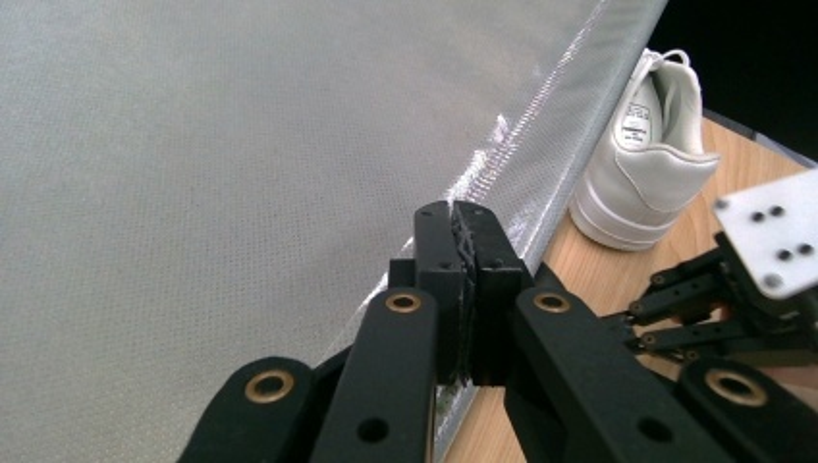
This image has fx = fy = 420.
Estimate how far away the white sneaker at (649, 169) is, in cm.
32.0
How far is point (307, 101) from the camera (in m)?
0.142
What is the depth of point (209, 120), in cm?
13.2
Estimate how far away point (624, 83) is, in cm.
15.9
